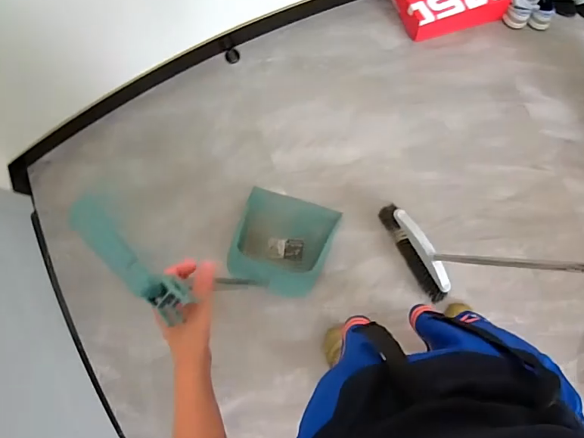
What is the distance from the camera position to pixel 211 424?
1.406 feet

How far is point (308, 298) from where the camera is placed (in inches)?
52.34

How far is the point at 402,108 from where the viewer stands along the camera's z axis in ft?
4.400

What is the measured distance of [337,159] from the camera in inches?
52.24

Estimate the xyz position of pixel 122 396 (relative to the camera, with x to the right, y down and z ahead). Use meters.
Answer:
(-0.559, 0.537, 1.327)

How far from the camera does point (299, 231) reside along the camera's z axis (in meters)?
1.325

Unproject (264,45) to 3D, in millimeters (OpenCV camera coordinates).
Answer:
(-104, -561, 1427)

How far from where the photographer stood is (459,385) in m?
0.347

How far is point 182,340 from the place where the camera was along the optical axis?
464mm

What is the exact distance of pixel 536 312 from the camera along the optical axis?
125.6cm

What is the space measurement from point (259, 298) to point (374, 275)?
34.7cm

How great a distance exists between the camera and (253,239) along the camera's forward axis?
135.0 cm

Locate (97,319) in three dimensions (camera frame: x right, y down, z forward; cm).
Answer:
(-62.7, 29.3, 135.4)
